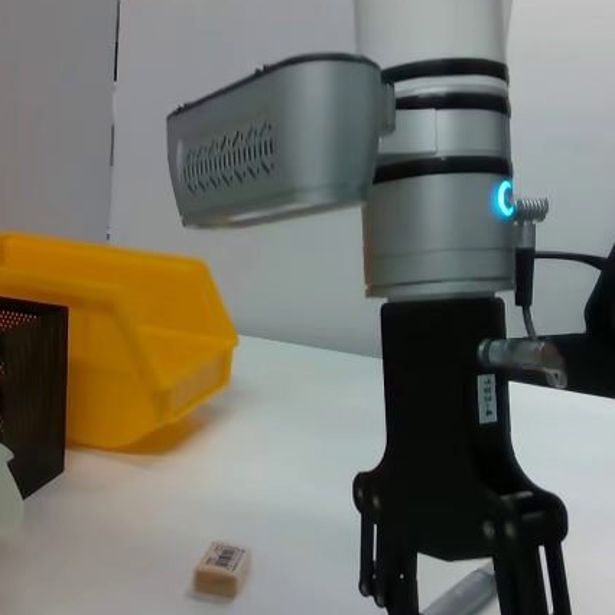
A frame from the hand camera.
- Could you tell me whether the small rectangular eraser would fit into a gap 4cm wide?
- Yes
- Which sits closer to the camera, the yellow bin or the small rectangular eraser, in this frame?
- The small rectangular eraser
